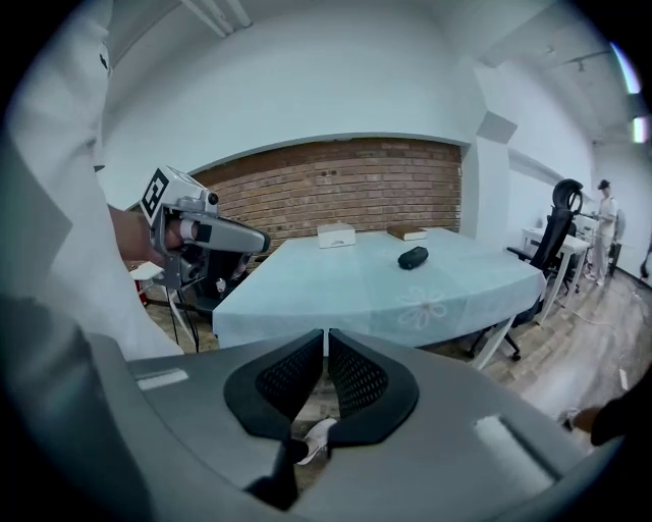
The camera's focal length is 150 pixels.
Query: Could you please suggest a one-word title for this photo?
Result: Workspace
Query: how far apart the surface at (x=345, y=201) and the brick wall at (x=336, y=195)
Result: 3.1 inches.
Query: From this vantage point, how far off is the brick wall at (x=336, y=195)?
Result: 42.2 inches.
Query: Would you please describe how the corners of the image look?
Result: Dark, with a rounded black vignette
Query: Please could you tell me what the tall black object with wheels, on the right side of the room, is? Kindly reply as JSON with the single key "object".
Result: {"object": "office chair"}
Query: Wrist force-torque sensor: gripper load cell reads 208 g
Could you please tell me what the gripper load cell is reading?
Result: 208 g
